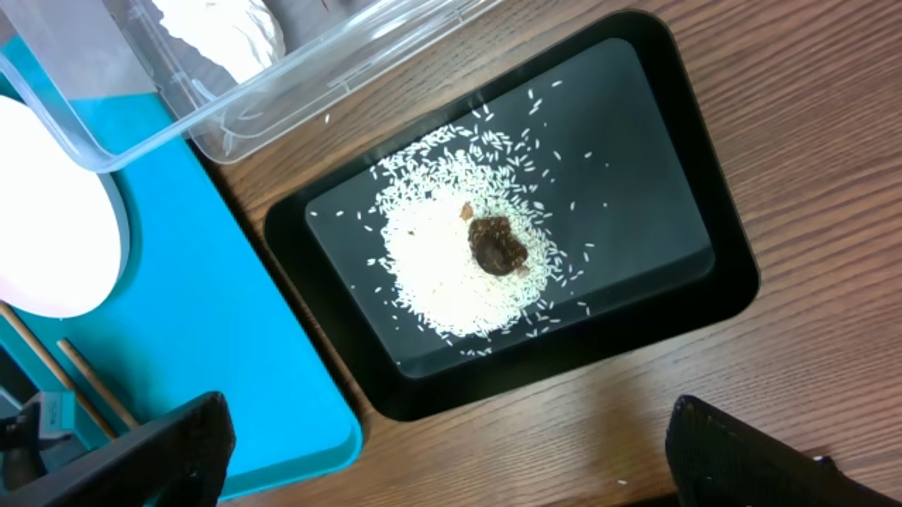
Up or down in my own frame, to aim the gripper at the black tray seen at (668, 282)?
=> Move down.
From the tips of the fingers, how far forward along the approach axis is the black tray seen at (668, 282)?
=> 20.1cm forward.
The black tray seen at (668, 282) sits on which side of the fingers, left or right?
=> Looks like right.
